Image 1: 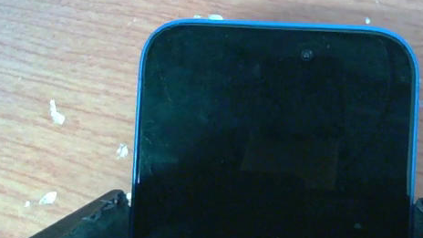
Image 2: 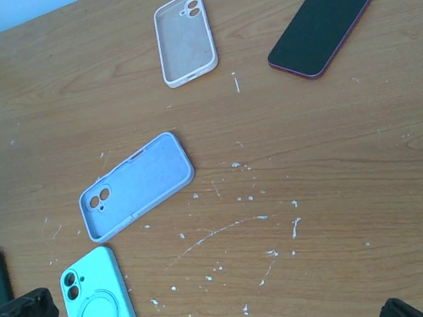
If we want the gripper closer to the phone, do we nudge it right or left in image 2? Right
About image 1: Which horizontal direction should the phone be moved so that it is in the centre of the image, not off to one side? Left
